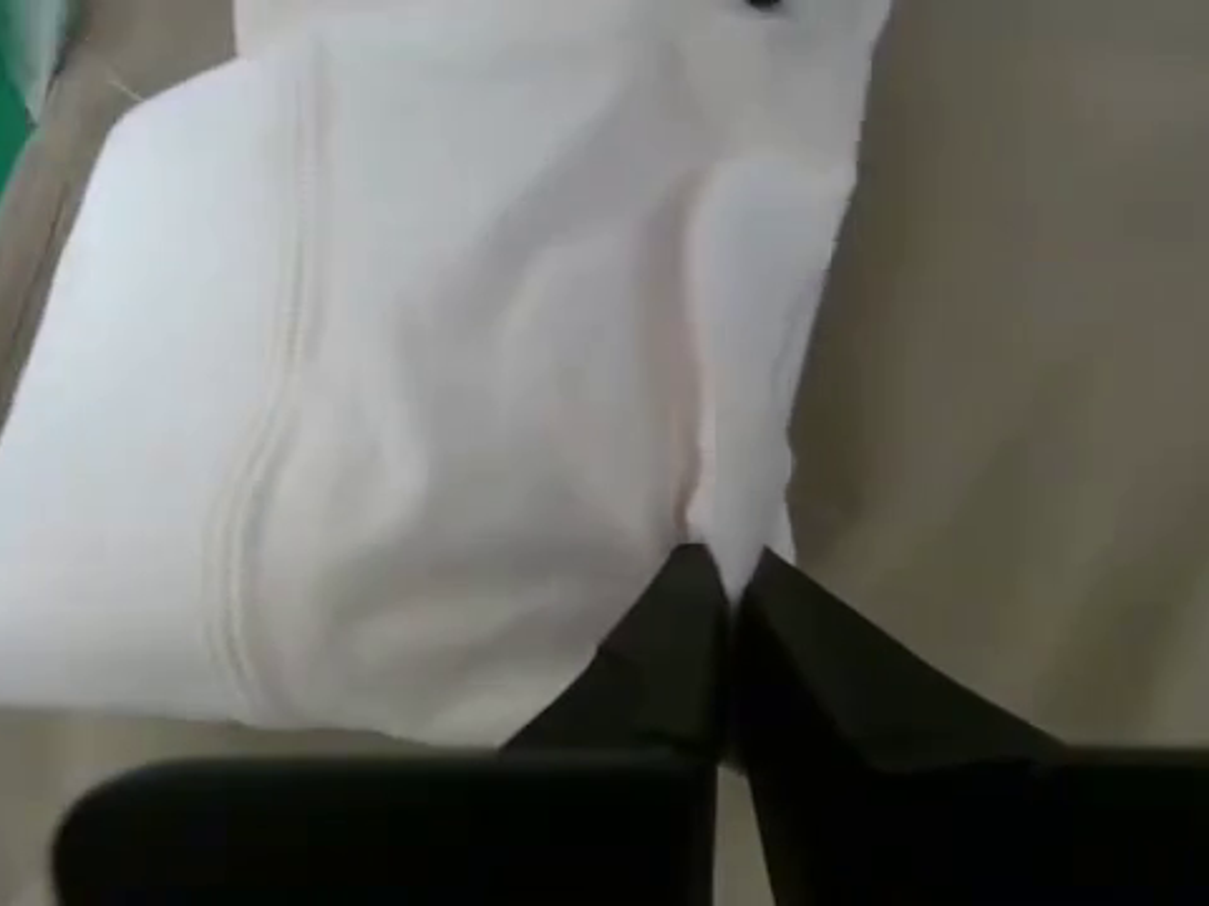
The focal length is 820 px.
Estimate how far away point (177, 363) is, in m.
0.123
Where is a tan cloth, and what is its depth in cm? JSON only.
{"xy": [1114, 494], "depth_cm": 12.0}
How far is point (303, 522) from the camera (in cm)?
11.2
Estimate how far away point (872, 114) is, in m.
0.129
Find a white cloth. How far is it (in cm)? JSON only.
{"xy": [396, 406], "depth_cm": 11.4}
